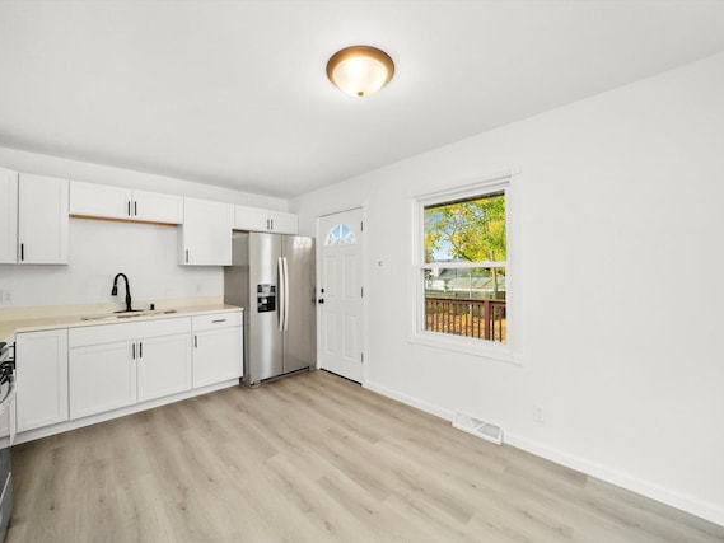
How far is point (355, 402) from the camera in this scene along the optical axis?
127 inches

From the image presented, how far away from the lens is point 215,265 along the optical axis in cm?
392

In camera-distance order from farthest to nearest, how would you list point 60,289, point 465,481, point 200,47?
point 60,289, point 465,481, point 200,47

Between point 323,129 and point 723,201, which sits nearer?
point 723,201

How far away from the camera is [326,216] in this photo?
4.21 metres

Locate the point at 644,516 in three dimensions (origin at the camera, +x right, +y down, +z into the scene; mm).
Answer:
(1554, 1352, 1714)

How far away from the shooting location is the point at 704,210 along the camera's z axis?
1.73 meters

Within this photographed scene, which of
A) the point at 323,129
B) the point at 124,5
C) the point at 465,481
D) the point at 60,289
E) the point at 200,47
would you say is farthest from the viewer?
the point at 60,289

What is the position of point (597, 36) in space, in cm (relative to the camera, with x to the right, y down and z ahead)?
(118, -118, 155)

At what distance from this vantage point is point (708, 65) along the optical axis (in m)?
1.72

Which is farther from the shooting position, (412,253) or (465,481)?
(412,253)

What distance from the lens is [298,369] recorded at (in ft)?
13.4

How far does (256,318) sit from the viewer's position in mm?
3736

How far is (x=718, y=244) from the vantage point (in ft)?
5.54

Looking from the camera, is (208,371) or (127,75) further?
(208,371)

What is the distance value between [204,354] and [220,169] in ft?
6.76

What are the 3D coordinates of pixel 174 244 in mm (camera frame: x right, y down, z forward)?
(-2271, -325, 3743)

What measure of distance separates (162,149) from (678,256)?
3.98 m

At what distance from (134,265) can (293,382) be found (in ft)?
7.42

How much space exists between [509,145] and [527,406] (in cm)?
204

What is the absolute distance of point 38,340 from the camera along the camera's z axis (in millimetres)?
2476

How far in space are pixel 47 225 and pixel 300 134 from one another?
2439mm

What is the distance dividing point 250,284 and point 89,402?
1.76 metres
